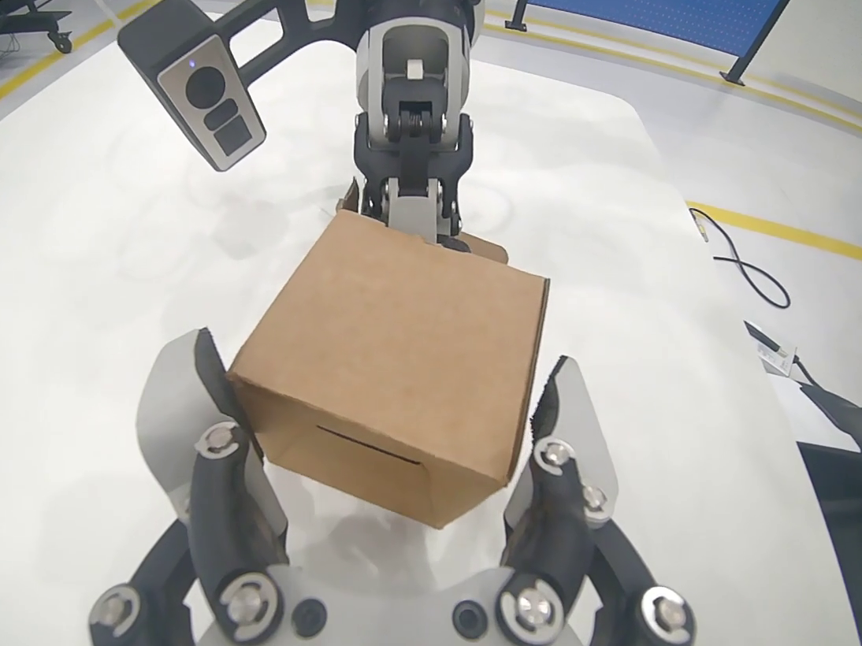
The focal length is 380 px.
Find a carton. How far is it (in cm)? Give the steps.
Position in the image: (393, 355)
Edges: (268, 308), (527, 411)
Apparent span = √((527 − 268)² + (411 − 308)²) = 279 px
Physical span ≈ 8.0 cm
Distance from the camera = focal length × physical span ÷ apparent span = 380 × 8.0 ÷ 279 = 10.9 cm
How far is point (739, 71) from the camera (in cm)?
224.1
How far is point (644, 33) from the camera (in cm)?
225.3
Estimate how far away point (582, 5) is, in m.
2.19
